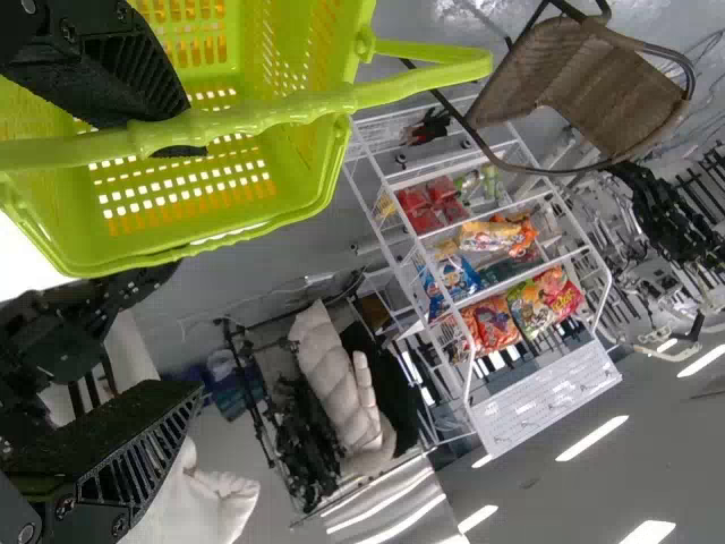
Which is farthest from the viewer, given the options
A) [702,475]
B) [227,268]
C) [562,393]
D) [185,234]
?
[702,475]

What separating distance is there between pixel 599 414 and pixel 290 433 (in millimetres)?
5672

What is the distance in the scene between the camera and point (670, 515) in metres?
3.436

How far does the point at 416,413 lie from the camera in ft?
10.942

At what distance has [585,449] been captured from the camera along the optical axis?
5630mm

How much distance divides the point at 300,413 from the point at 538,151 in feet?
8.272

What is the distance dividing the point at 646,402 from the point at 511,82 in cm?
636.7

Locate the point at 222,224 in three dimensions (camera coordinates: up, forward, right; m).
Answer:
(0.042, 0.440, -0.138)

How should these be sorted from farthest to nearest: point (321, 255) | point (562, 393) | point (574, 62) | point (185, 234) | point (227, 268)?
point (321, 255) > point (227, 268) > point (562, 393) > point (574, 62) > point (185, 234)

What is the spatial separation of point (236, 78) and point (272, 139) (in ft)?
0.303

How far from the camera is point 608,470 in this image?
472.3cm

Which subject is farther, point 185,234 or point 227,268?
point 227,268

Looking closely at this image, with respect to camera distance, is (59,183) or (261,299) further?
(261,299)

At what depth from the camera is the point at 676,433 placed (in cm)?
470.5

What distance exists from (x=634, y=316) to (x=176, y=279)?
6787 mm

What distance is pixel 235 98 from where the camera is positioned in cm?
49.2

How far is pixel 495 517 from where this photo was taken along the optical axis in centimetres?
506.5

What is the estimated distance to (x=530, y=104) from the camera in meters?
1.634

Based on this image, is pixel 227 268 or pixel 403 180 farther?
pixel 227 268

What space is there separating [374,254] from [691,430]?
3.950 m

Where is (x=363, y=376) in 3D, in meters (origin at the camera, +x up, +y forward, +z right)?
(-0.809, 3.302, 0.011)

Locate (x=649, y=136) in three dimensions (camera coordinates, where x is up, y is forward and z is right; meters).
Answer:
(0.451, 1.514, 0.989)

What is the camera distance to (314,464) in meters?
3.094
